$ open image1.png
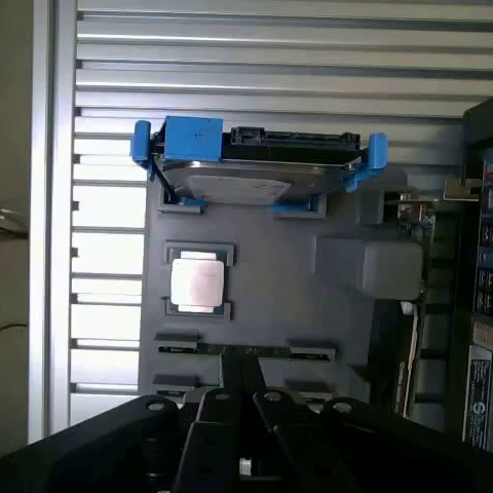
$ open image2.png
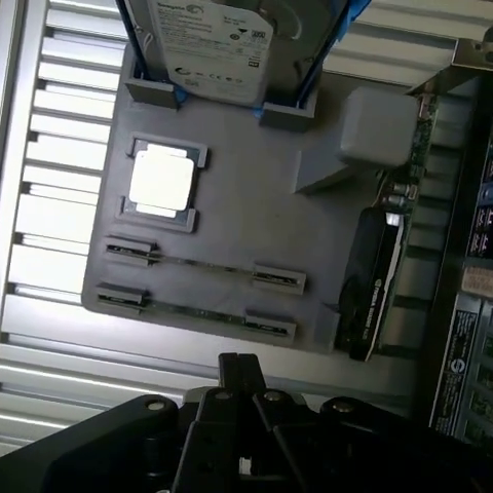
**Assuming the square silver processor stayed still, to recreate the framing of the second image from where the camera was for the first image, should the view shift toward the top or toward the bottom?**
toward the bottom

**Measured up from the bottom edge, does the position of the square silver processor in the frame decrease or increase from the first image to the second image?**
increase

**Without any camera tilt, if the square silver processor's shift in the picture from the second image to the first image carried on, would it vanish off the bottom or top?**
bottom

